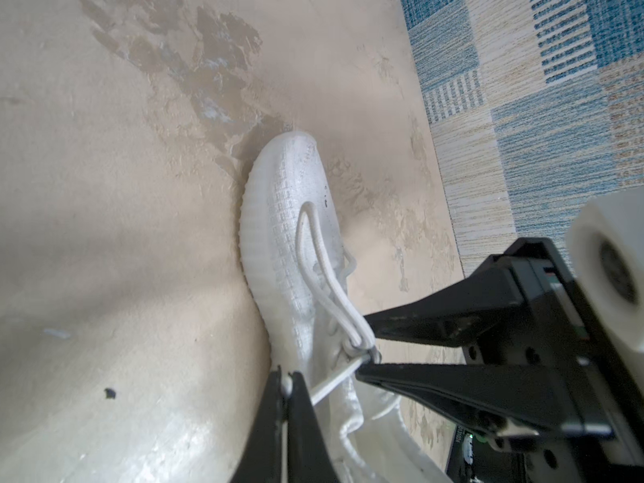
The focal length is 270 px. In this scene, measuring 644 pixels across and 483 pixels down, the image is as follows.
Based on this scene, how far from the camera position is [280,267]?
0.519 ft

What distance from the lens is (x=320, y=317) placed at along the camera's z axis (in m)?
0.162

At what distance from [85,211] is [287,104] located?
17.5 centimetres

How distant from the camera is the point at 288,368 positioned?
0.532 feet

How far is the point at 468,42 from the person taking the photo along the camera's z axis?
1.883 feet

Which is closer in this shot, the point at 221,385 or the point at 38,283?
the point at 38,283

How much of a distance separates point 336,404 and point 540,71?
2.171 ft

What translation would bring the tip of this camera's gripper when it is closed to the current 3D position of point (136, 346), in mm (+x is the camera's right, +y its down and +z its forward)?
(-74, -2, 23)

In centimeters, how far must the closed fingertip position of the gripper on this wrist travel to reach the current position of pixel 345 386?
5.7

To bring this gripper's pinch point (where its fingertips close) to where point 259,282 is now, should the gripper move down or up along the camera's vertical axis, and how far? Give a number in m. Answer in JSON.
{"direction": "up", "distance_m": 0.025}

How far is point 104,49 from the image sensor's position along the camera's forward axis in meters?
0.119

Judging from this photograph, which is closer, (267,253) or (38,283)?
(38,283)

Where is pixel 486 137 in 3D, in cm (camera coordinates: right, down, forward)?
(33.6, -20.3, 60.6)

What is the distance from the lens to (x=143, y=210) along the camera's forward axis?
126 millimetres

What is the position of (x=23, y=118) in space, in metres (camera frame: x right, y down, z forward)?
(-0.122, -0.047, 0.093)

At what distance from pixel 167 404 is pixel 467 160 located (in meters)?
0.685

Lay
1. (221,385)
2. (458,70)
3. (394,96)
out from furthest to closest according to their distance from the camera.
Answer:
(458,70) → (394,96) → (221,385)

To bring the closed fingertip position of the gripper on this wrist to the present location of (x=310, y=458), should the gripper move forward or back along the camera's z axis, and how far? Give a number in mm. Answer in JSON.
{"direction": "back", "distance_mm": 33}

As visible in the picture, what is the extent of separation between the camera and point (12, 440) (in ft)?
0.274

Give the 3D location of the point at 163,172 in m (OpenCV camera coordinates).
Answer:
(-0.087, -0.035, 0.136)

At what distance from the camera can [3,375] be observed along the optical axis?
0.083 meters

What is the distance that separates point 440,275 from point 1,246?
546 millimetres

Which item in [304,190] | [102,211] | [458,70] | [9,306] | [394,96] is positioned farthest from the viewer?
[458,70]

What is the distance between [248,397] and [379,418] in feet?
0.255

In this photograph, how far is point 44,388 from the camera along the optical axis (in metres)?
0.092

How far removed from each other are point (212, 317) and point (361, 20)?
0.423 m

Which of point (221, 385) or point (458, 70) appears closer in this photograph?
point (221, 385)
